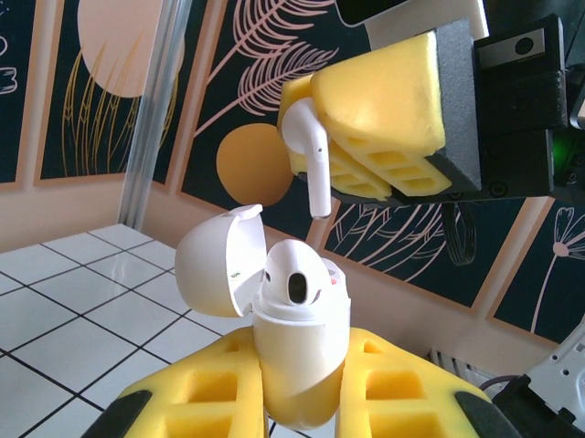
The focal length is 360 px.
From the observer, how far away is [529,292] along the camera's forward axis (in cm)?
66.5

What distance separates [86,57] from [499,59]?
66.4 cm

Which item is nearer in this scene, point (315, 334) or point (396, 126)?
point (315, 334)

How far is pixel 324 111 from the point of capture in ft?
0.313

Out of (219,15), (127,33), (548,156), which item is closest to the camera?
(548,156)

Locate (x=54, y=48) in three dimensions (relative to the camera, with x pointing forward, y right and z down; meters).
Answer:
(0.545, -0.360, -0.263)

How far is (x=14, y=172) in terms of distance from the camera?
0.559m

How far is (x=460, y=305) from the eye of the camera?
70.2cm

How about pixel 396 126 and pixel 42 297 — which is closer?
pixel 396 126

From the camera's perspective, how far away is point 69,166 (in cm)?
65.3

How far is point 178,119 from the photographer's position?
2.593 ft

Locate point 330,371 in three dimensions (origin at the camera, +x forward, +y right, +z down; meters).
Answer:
(0.072, 0.008, 0.030)

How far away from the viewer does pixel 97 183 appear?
0.735 meters

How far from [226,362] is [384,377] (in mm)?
31

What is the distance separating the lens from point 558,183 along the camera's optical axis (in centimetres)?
21.7

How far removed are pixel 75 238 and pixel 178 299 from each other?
25.6cm

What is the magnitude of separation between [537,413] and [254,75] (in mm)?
695

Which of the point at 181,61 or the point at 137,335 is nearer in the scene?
the point at 137,335

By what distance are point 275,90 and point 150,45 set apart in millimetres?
273

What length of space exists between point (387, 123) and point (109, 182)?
2.578 ft

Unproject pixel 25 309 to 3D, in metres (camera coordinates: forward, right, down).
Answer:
(0.472, -0.350, 0.117)

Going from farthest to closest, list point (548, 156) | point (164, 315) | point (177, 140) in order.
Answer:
point (177, 140), point (164, 315), point (548, 156)

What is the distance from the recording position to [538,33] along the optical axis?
13.2cm
